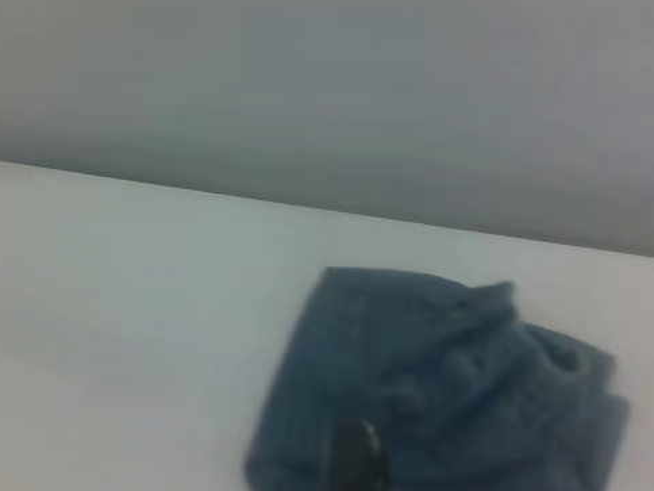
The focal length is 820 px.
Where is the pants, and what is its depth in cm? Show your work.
Pixel: (441, 407)
Opposite edges: (276, 372), (612, 455)
Span in the image = sqrt((612 - 276)**2 + (455 - 372)**2) = 346 px
Real span ~ 28.0 cm
Distance from the camera = focal length * real span / span in the image = 820 * 28.0 / 346 = 66.4 cm
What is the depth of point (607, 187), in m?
0.85
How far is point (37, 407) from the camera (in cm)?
76.1
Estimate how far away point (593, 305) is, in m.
0.78
